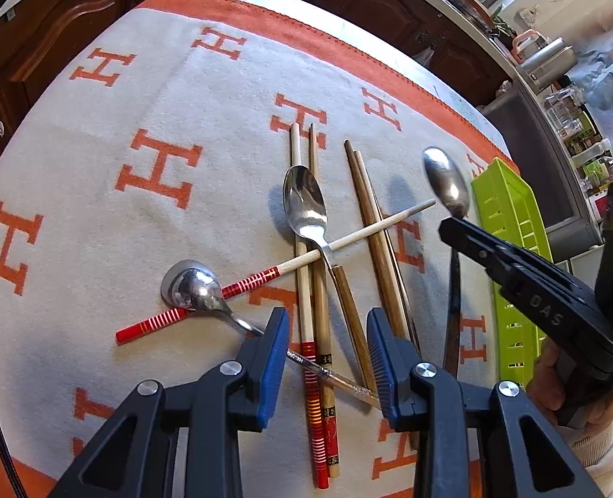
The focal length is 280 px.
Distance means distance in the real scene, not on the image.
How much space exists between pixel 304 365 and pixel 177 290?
2.91 inches

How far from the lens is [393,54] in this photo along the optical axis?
1.132 ft

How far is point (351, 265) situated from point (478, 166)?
281 mm

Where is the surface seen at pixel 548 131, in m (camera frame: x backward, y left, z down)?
(-0.562, -0.736, -0.363)

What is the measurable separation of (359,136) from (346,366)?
180 mm

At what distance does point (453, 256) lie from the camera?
0.732 ft

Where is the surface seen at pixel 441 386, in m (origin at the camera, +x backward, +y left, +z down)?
(-0.066, -0.038, 0.039)

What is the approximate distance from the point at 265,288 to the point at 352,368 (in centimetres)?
7.0

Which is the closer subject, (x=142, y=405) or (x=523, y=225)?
(x=142, y=405)

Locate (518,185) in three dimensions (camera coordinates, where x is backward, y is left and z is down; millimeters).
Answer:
(-296, -287, -86)

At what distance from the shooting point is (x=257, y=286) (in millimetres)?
147

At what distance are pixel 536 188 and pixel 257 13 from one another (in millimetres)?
845

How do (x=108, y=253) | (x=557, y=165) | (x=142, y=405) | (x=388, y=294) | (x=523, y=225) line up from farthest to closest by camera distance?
(x=557, y=165)
(x=523, y=225)
(x=388, y=294)
(x=108, y=253)
(x=142, y=405)

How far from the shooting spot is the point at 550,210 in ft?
1.87

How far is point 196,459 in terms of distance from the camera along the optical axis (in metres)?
0.04

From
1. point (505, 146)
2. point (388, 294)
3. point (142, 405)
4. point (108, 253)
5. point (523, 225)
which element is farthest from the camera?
point (505, 146)

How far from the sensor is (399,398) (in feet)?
0.23

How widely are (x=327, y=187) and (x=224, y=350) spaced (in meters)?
0.12

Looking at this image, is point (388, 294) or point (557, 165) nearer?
point (388, 294)

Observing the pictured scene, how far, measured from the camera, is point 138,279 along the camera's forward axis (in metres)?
0.12

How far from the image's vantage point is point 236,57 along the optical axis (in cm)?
19.6

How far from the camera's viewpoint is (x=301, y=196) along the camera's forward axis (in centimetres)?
15.7

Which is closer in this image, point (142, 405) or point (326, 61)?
point (142, 405)
